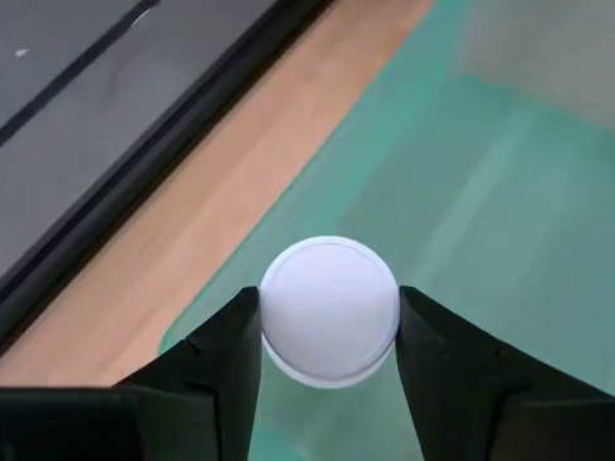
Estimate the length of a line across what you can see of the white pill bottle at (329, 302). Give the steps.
True size ≈ 3.7 cm
Edge pixels: (325, 235), (336, 389)
Size in the image = √((336 - 325)² + (389 - 235)²) = 154 px
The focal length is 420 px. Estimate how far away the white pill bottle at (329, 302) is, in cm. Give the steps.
Depth = focal length × true size / size in the image = 420 × 3.7 / 154 = 10.1 cm
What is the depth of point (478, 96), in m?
0.249
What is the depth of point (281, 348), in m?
0.097
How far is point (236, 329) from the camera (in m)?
0.078
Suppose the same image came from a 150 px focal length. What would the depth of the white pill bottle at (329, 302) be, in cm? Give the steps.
Depth = focal length × true size / size in the image = 150 × 3.7 / 154 = 3.6 cm
